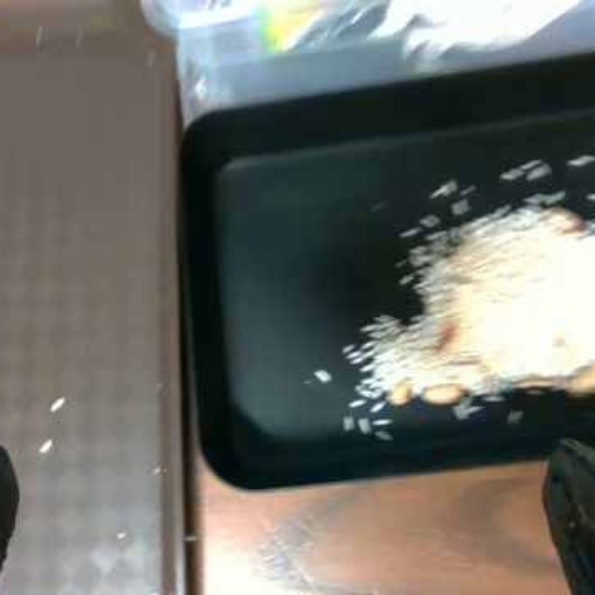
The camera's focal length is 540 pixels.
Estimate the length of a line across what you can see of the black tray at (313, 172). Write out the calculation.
Physical span ≈ 19.1 cm
Edges: (466, 73), (509, 459)
Span in the image = sqrt((509 - 466)^2 + (459 - 73)^2) = 388 px
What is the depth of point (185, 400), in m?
0.278
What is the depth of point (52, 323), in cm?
29.5
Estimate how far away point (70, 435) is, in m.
0.279
